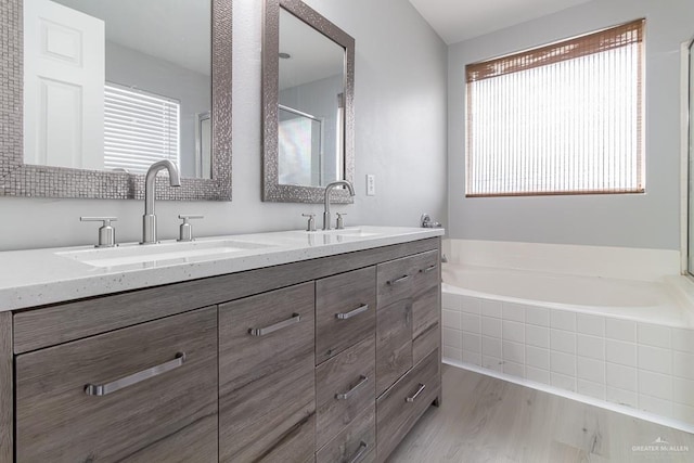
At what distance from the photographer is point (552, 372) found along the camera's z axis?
6.03 ft

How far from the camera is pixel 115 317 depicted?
52 cm

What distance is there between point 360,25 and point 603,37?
1.80 m

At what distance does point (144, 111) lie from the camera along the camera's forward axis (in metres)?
1.03

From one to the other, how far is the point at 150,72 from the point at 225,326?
83 cm

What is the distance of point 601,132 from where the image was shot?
8.14 ft

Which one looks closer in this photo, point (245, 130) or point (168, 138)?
point (168, 138)

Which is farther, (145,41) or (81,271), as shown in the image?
(145,41)

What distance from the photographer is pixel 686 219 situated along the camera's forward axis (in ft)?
7.20

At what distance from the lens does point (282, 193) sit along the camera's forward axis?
145cm

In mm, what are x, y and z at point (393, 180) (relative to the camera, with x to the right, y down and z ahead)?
(297, -329, 2277)

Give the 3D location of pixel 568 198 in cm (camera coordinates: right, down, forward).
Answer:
(164, -24, 261)

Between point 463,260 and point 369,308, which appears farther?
point 463,260

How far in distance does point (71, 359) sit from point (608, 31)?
3314 millimetres

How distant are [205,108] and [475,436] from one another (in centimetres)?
165

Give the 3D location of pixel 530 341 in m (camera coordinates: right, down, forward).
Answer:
(0.98, 0.59, 1.89)

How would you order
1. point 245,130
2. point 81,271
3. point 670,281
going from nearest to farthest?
point 81,271, point 245,130, point 670,281

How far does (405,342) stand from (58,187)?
1153mm

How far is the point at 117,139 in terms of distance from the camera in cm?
98

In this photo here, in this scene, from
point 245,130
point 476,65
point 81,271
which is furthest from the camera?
point 476,65

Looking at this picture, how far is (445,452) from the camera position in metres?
1.39

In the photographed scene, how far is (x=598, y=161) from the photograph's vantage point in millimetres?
2500

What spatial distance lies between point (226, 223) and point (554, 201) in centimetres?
245
